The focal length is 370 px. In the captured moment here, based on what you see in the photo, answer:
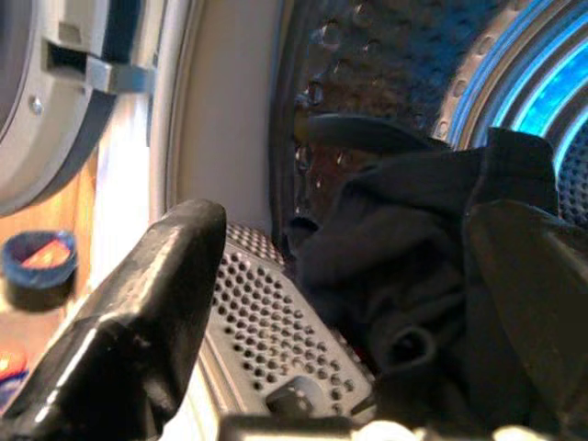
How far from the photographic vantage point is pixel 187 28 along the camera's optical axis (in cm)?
21.4

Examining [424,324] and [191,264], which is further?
[424,324]

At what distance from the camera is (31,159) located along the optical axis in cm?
23.7

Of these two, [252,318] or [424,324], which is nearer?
[424,324]

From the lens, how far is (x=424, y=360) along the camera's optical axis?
5.20 inches

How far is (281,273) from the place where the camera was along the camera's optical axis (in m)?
0.24

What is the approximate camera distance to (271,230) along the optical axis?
1.060 feet

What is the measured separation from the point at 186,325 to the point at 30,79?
0.655 ft

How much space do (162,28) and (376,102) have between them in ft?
1.03

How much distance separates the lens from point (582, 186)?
0.54 m

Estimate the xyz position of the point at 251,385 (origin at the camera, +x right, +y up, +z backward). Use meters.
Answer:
(-0.021, -0.081, -0.176)

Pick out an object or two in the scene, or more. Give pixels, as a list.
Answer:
- dark garment [413, 239]

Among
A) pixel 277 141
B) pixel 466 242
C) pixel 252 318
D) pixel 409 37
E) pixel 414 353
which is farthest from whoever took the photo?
pixel 409 37

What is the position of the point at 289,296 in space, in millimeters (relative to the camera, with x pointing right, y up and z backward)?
(-3, -48, -224)

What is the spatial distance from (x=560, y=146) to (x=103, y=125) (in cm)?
59.5

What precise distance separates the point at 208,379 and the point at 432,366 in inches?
4.11

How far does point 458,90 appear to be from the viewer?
0.53 m

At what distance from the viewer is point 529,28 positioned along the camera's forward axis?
18.88 inches
